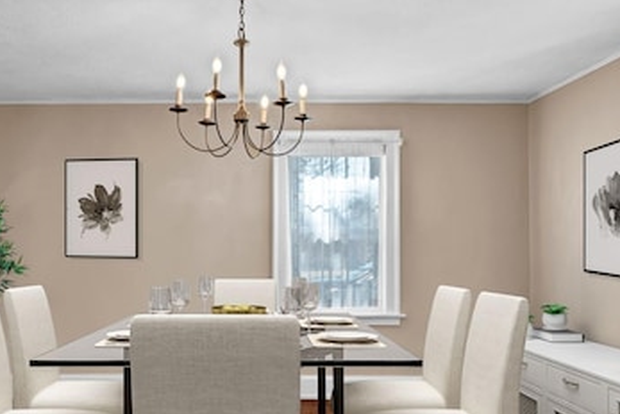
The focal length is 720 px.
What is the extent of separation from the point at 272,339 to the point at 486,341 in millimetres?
1279

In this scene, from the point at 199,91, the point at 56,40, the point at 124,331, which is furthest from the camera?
the point at 199,91

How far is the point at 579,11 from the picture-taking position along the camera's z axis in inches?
143

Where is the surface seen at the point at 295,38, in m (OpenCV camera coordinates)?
(-0.08, -0.91, 3.96)

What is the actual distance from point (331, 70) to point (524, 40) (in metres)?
1.18

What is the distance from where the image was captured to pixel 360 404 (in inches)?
131

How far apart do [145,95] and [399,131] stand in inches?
76.8

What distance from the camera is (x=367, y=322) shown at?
18.2 feet

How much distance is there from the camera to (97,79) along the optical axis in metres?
4.83

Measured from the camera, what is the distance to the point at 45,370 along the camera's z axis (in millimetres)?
3453

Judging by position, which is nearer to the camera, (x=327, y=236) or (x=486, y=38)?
(x=486, y=38)

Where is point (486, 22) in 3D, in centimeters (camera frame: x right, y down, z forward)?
(88, -92, 379)

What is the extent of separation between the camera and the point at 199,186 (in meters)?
5.57

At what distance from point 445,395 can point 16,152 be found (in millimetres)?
3814

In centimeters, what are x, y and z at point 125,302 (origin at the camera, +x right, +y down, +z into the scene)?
(-143, 74, 550)

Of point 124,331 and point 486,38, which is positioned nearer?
point 124,331

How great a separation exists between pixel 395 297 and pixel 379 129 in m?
1.30

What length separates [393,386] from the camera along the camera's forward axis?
3553 mm

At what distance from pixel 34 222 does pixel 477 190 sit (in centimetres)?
344

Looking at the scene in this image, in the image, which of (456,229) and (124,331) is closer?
(124,331)

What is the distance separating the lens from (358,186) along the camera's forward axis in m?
5.69

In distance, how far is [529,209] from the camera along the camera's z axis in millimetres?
5764

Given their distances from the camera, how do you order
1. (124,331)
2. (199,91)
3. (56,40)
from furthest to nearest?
1. (199,91)
2. (56,40)
3. (124,331)
